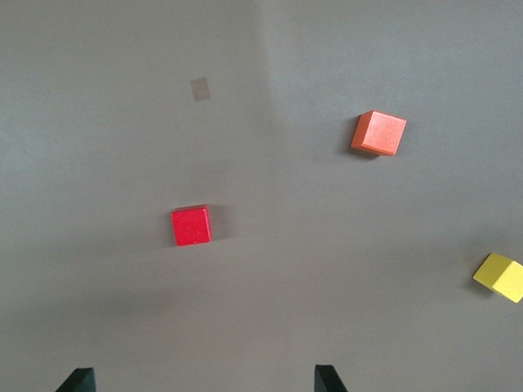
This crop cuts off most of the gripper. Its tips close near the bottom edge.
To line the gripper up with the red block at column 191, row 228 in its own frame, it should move 0.045 m to the left and 0.039 m up.
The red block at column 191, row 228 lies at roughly 0.520 m from the camera.
